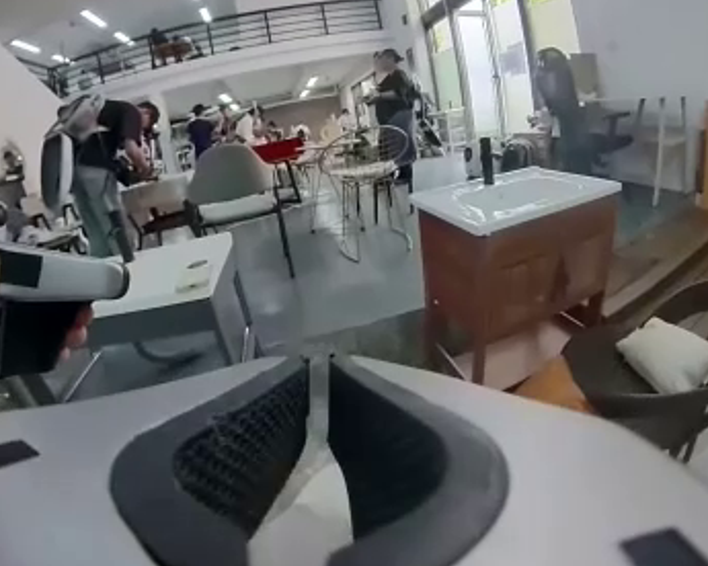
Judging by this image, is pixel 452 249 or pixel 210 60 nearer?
pixel 452 249

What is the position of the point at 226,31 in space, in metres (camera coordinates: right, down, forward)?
(-2.257, -4.427, 4.155)

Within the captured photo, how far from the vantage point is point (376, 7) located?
4569 millimetres

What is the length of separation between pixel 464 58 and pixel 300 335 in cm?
504.0

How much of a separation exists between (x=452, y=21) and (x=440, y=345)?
5.08 m

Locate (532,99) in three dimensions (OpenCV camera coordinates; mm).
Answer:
(2328, -2190, 3261)

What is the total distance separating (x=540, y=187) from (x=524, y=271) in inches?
12.84

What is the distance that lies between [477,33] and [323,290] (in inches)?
182.18

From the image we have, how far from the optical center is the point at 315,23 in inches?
175.67

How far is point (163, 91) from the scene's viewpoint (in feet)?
14.28

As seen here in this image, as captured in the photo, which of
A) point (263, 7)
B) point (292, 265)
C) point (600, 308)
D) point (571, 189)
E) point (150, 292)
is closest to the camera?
point (150, 292)

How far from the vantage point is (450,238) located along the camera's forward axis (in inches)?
36.72

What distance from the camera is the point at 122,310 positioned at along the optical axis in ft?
2.03

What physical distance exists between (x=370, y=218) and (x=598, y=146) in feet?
6.23

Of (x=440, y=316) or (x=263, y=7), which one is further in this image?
(x=263, y=7)

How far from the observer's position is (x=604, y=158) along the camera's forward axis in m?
2.03

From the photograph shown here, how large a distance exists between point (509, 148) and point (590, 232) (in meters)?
2.23

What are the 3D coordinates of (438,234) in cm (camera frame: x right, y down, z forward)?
(27.5, -15.1, 100.6)

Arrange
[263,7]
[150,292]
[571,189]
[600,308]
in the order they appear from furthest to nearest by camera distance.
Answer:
[263,7], [600,308], [571,189], [150,292]

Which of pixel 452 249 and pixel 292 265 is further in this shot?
pixel 292 265

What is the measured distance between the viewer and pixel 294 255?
200.3cm

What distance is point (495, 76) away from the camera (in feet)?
12.09

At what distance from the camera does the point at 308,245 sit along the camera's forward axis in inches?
83.88
